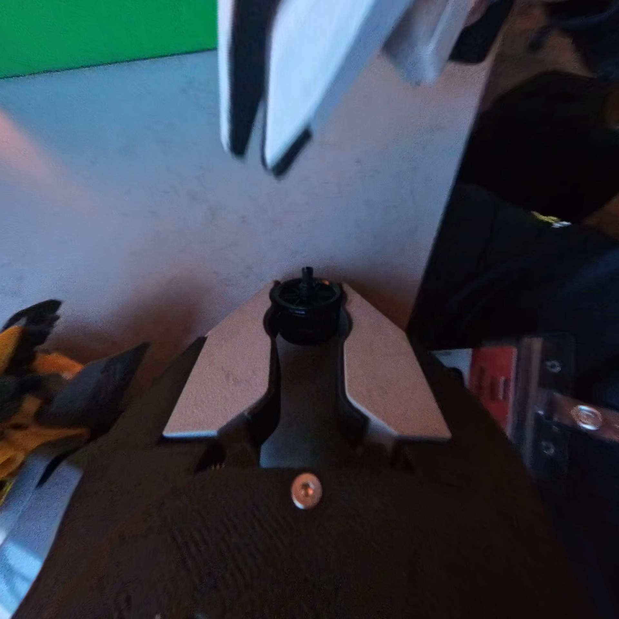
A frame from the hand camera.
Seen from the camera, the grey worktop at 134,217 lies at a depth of 0.18 metres.
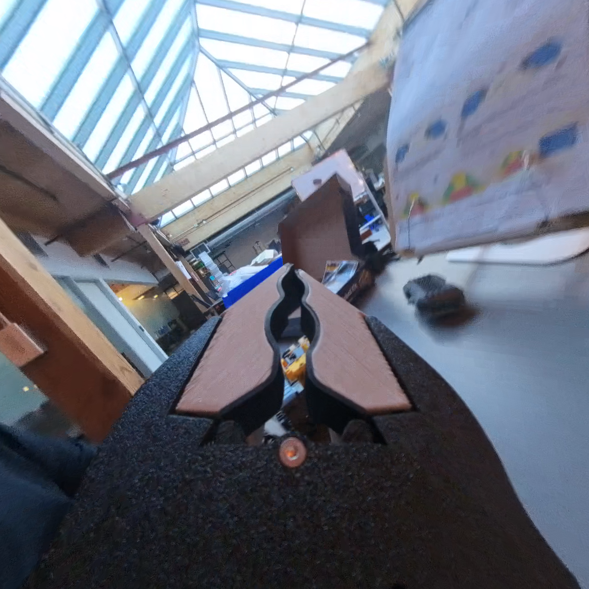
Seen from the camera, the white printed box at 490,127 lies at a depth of 0.33 metres.
